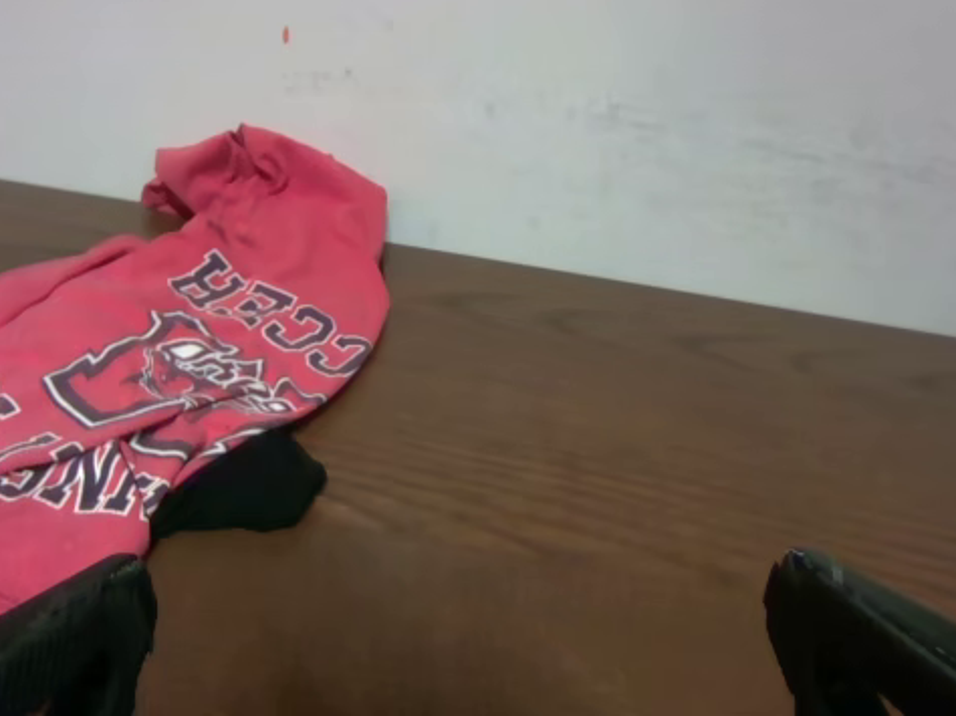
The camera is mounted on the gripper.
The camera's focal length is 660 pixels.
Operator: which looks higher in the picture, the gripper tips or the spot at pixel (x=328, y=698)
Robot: In the picture, the gripper tips appear higher than the spot at pixel (x=328, y=698).
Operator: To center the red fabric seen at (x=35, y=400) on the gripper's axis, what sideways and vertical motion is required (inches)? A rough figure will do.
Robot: The sideways and vertical offset from the gripper's axis to the red fabric seen at (x=35, y=400) is 8 in to the left and 3 in down.
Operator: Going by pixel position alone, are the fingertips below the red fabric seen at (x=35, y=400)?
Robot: Yes.
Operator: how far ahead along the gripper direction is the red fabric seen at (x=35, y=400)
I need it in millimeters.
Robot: Around 201 mm forward.
